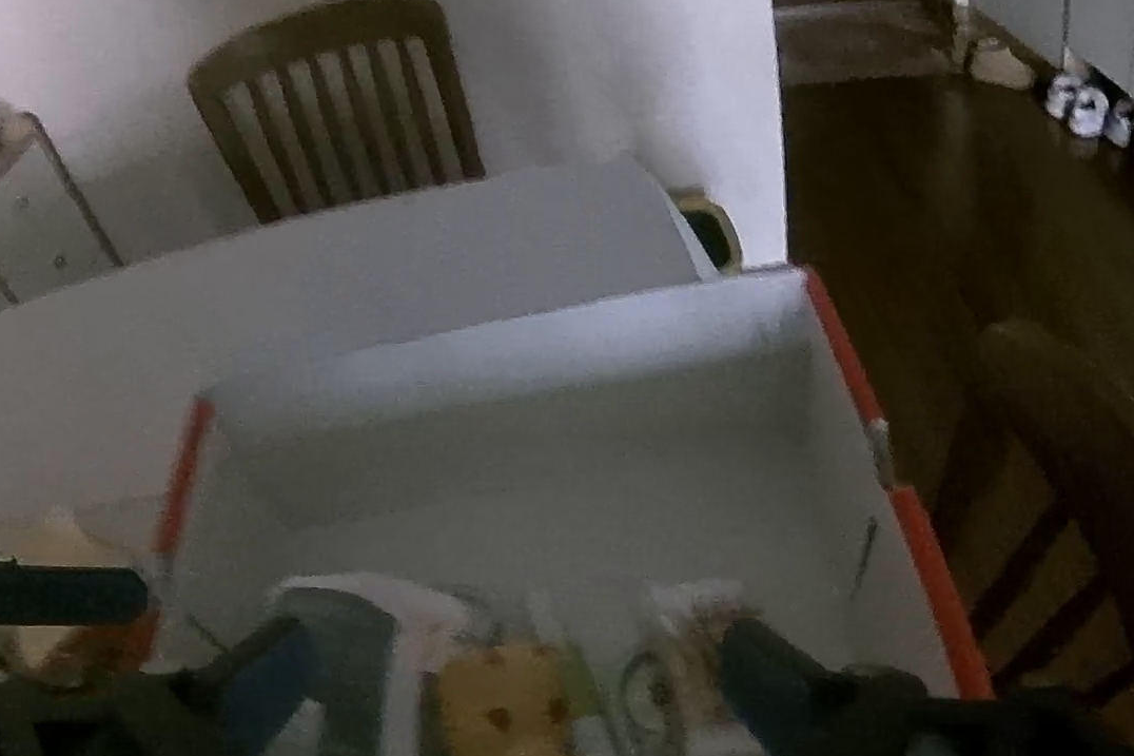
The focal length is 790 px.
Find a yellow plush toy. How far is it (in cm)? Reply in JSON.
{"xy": [510, 739], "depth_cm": 27.4}
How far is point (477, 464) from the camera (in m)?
0.395
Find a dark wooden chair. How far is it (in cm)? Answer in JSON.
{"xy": [336, 107], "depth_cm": 120.4}
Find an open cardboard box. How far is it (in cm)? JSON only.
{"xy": [536, 381], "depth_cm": 35.6}
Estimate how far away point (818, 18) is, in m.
2.380
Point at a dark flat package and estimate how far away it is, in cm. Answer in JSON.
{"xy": [336, 708], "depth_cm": 29.4}
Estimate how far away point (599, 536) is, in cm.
37.8
